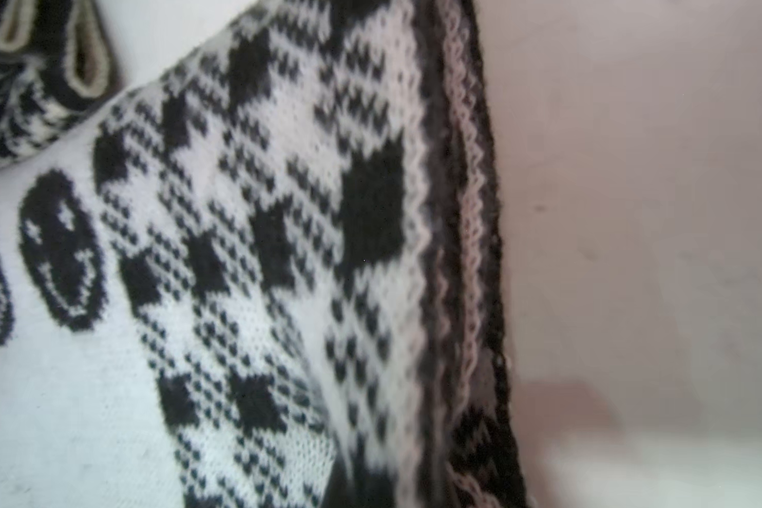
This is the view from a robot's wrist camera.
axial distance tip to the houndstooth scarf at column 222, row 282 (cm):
2.0
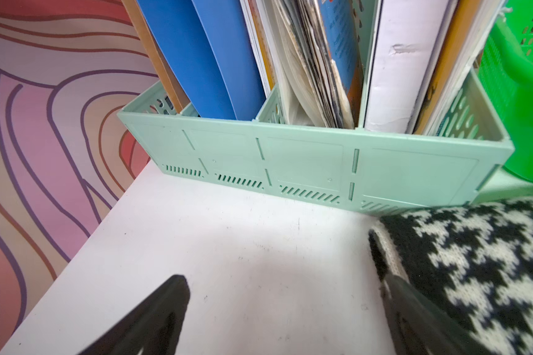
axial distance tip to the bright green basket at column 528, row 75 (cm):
9.5
